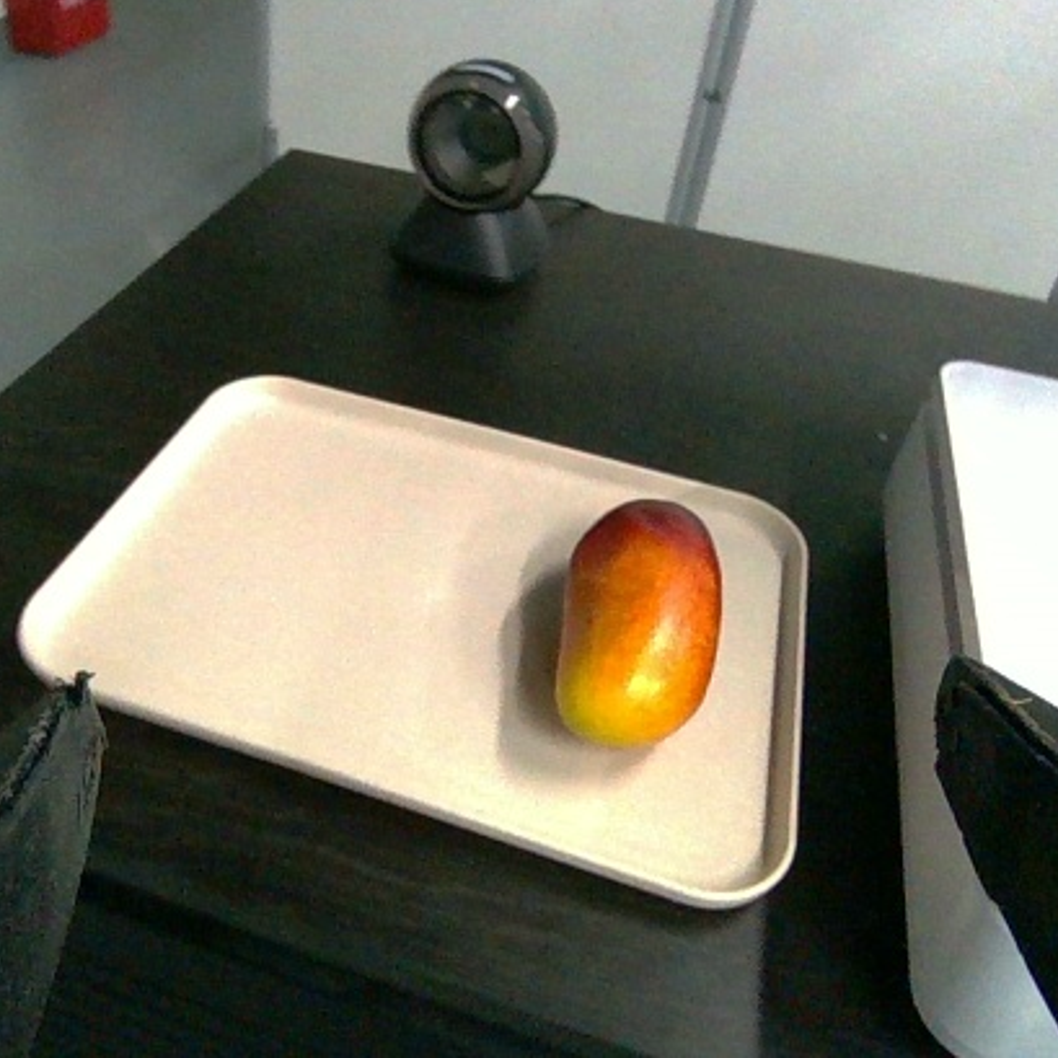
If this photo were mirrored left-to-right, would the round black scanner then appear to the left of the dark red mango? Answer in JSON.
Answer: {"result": "no"}
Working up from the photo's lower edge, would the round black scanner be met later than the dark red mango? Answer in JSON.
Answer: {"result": "yes"}
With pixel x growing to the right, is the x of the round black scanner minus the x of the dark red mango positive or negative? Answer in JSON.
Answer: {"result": "negative"}
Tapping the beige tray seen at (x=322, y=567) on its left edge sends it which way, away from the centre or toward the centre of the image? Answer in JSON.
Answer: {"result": "toward the centre"}
